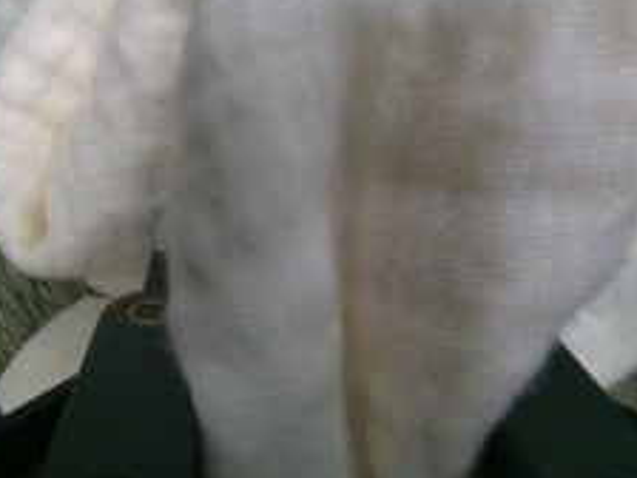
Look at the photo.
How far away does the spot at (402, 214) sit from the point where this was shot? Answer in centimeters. 6.4
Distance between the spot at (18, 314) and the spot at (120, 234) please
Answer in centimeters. 3.2
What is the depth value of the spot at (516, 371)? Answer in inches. 2.5
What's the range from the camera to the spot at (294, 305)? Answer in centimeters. 6.4
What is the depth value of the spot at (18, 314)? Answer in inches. 4.2
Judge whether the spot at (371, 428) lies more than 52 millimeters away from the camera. yes
